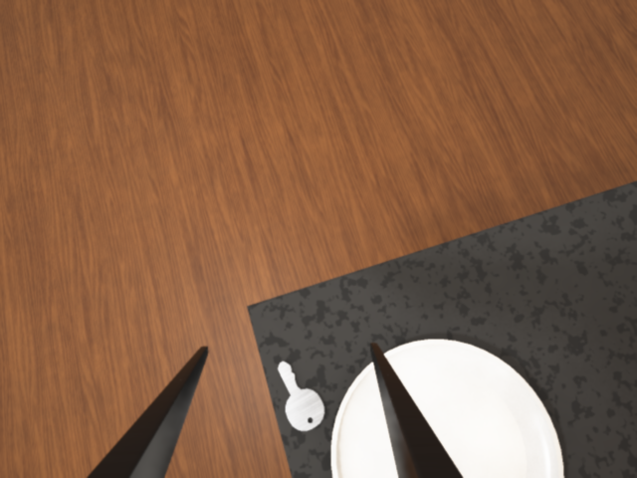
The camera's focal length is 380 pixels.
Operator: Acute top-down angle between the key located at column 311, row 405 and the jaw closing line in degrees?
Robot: About 62 deg.
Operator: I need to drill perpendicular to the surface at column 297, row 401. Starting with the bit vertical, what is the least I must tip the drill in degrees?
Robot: About 0 deg.
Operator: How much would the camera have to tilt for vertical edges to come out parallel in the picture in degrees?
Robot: About 75 deg.
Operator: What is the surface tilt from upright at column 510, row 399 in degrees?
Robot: About 75 deg.
